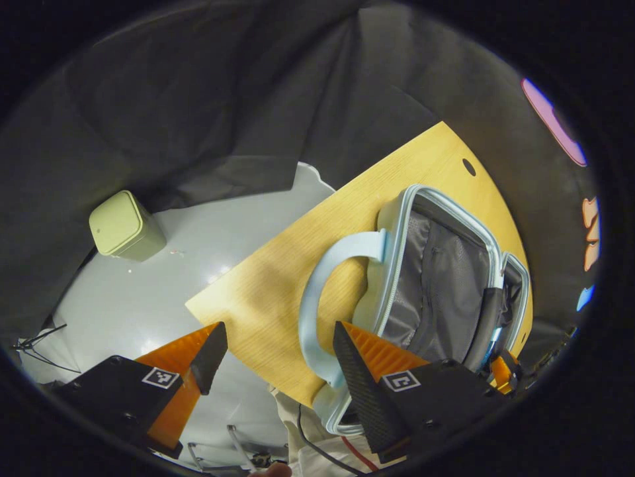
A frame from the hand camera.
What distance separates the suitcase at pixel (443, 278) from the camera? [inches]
8.9in
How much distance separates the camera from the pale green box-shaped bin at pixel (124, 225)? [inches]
19.3in
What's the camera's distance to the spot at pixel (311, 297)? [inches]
5.8in
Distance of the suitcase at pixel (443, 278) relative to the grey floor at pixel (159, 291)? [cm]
103.2cm
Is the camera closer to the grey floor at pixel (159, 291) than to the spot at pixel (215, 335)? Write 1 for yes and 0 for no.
0
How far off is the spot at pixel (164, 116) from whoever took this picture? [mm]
326mm
